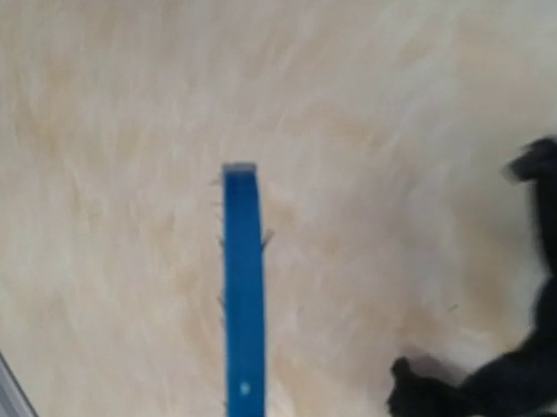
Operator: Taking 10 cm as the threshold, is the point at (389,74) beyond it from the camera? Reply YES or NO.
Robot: YES
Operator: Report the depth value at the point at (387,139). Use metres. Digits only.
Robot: 0.274
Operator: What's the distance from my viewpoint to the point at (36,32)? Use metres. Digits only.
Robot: 0.497
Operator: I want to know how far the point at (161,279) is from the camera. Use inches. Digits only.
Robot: 12.9
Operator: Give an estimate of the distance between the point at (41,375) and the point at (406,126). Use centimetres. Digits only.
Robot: 26.1
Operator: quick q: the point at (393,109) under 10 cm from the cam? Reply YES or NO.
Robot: NO
